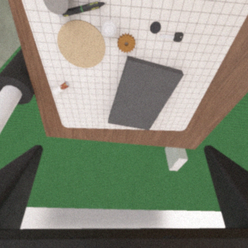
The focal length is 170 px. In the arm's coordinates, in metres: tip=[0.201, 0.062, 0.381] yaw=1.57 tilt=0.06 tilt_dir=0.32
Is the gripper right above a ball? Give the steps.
Ball: pixel (109, 28)
Spot straight below the gripper: (121, 8)
Offset right in the picture ≈ -0.024 m
Offset up in the picture ≈ -0.025 m
Picture right, in the arm's axes = (cos(yaw), sin(yaw)) = (cos(1.57), sin(1.57)) = (0.001, 1.000)
Picture up, in the arm's axes = (-sin(yaw), cos(yaw)) = (-1.000, 0.001)
Move = offset right * picture right + offset up * picture up = -0.024 * (0.001, 1.000) + (-0.025) * (-1.000, 0.001) = (0.025, -0.024) m
New position = tip + move = (0.201, 0.062) + (0.025, -0.024) = (0.226, 0.038) m
Distance to move = sqrt(0.025^2 + (-0.024)^2) = 0.035 m
Lined up (within 0.02 m)? 0.035 >= 0.02, so no
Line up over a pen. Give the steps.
Pen: pixel (82, 8)
Spot straight below the gripper: (121, 8)
Offset right in the picture ≈ -0.072 m
Offset up in the picture ≈ 0.002 m
Picture right, in the arm's axes = (cos(yaw), sin(yaw)) = (cos(1.57), sin(1.57)) = (0.001, 1.000)
Picture up, in the arm's axes = (-sin(yaw), cos(yaw)) = (-1.000, 0.001)
Move = offset right * picture right + offset up * picture up = -0.072 * (0.001, 1.000) + 0.002 * (-1.000, 0.001) = (-0.002, -0.072) m
New position = tip + move = (0.201, 0.062) + (-0.002, -0.072) = (0.199, -0.010) m
Distance to move = sqrt((-0.002)^2 + (-0.072)^2) = 0.072 m
Lined up before moving (within 0.02 m)? 0.072 >= 0.02, so no
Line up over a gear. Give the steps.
Gear: pixel (124, 40)
Spot straight below the gripper: (121, 8)
Offset right in the picture ≈ 0.005 m
Offset up in the picture ≈ -0.054 m
Picture right, in the arm's axes = (cos(yaw), sin(yaw)) = (cos(1.57), sin(1.57)) = (0.001, 1.000)
Picture up, in the arm's axes = (-sin(yaw), cos(yaw)) = (-1.000, 0.001)
Move = offset right * picture right + offset up * picture up = 0.005 * (0.001, 1.000) + (-0.054) * (-1.000, 0.001) = (0.054, 0.005) m
New position = tip + move = (0.201, 0.062) + (0.054, 0.005) = (0.255, 0.067) m
Distance to move = sqrt(0.054^2 + 0.005^2) = 0.054 m
Lined up before moving (within 0.02 m)? 0.054 >= 0.02, so no
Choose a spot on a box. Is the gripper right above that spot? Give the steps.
Box: pixel (142, 93)
Spot straight below the gripper: (121, 8)
Offset right in the picture ≈ 0.054 m
Offset up in the picture ≈ -0.184 m
Picture right, in the arm's axes = (cos(yaw), sin(yaw)) = (cos(1.57), sin(1.57)) = (0.001, 1.000)
Picture up, in the arm's axes = (-sin(yaw), cos(yaw)) = (-1.000, 0.001)
Move = offset right * picture right + offset up * picture up = 0.054 * (0.001, 1.000) + (-0.184) * (-1.000, 0.001) = (0.184, 0.054) m
New position = tip + move = (0.201, 0.062) + (0.184, 0.054) = (0.385, 0.116) m
Distance to move = sqrt(0.184^2 + 0.054^2) = 0.192 m
Lined up (within 0.02 m)? 0.192 >= 0.02, so no
